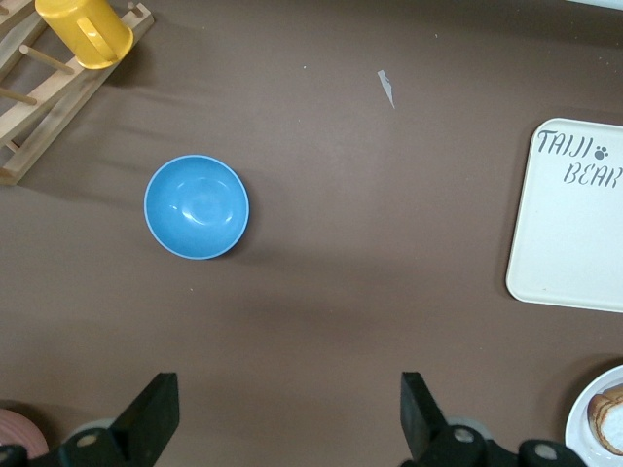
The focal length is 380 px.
Q: How much more must the gripper move forward for its fingers to be level with the yellow cup at pixel (88,24)?
A: roughly 26.5 cm
Q: How much more must the gripper move forward for its fingers to be level with the blue bowl at pixel (196,197)?
A: roughly 36.7 cm
Q: To line the hand up with the blue bowl at pixel (196,197), how far left or right, and how far up or down?
A: left 15.5 cm, up 8.8 cm
Q: To point directly at the yellow cup at pixel (88,24), which way does the arm need to shift in the wrist camera view, upward or downward?
A: up
Q: Does the end effector need a leftward or rightward shift to align with the yellow cup at pixel (88,24)?
A: left
